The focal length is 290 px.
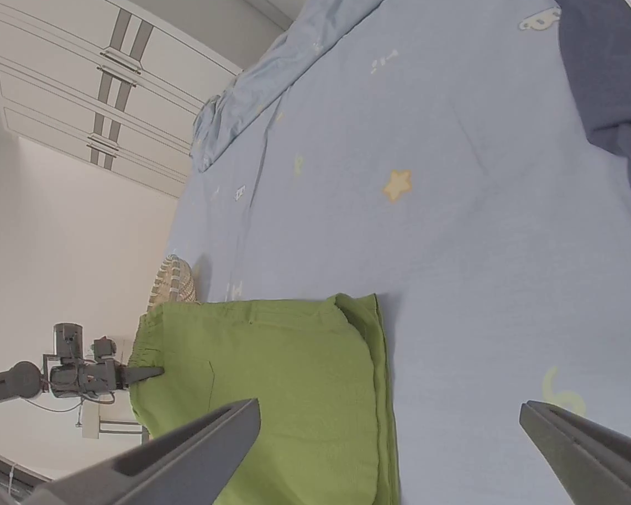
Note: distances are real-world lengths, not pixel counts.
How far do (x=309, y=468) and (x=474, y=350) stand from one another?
0.613 ft

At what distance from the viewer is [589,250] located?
0.392 ft

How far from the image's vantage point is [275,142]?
57.1 centimetres

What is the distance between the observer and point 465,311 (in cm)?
17.5

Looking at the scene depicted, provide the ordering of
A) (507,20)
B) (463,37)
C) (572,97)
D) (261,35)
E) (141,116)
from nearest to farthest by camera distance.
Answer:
(572,97) → (507,20) → (463,37) → (261,35) → (141,116)

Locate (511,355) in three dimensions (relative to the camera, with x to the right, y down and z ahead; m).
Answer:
(0.117, 0.063, 0.141)

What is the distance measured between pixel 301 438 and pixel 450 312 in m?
0.187

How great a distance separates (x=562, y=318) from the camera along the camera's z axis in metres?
0.123

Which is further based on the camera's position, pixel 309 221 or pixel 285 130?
pixel 285 130

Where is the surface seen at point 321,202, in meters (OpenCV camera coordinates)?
(0.007, -0.063, 0.362)

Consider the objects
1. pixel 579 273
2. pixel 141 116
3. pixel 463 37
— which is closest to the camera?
pixel 579 273

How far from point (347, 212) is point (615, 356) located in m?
0.272

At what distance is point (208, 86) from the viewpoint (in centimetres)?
134.1

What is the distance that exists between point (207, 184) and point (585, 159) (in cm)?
100.4

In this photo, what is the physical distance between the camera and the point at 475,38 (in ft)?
0.804

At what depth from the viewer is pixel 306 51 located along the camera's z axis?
0.602m

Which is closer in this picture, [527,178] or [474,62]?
[527,178]

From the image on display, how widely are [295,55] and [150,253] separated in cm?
234.2

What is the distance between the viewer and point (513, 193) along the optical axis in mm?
171

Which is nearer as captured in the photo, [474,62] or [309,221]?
[474,62]

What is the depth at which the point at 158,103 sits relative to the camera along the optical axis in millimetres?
1460

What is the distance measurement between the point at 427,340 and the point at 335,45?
2.071 feet

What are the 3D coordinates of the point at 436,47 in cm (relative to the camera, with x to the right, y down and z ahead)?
(13.6, -25.8, 29.0)
